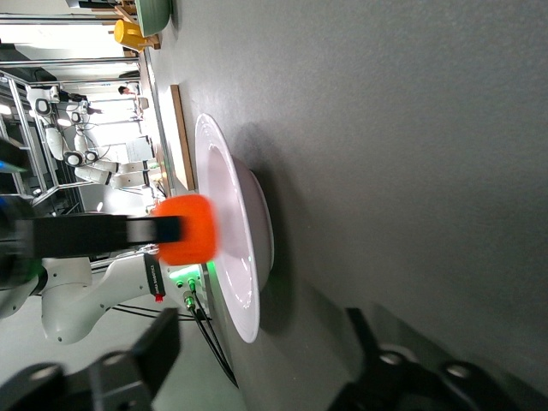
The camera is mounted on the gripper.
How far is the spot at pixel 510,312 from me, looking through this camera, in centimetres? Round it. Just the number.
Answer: 10
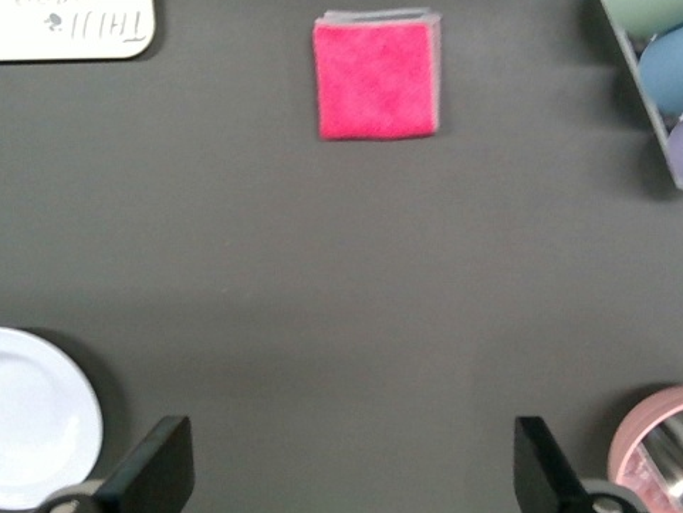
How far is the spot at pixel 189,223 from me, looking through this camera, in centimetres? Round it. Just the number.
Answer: 61
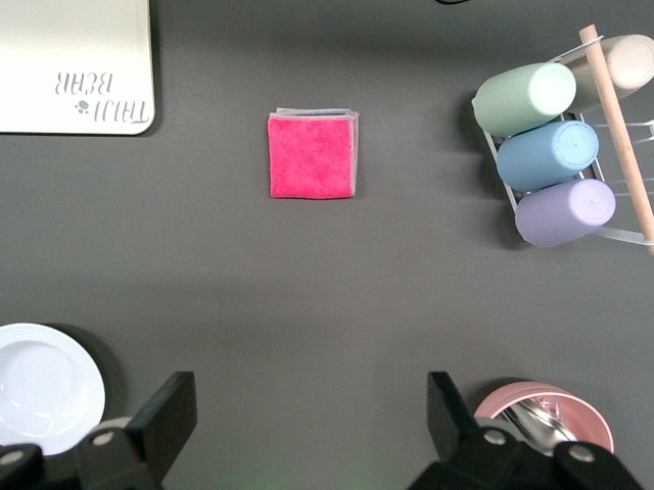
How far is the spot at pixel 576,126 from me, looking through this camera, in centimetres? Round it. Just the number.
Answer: 41
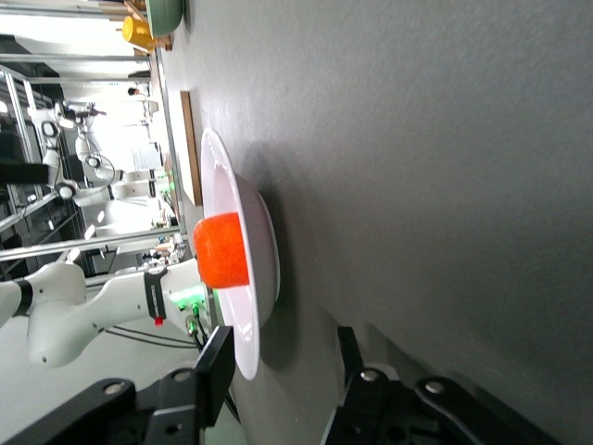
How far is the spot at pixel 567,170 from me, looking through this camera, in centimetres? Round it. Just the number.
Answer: 8
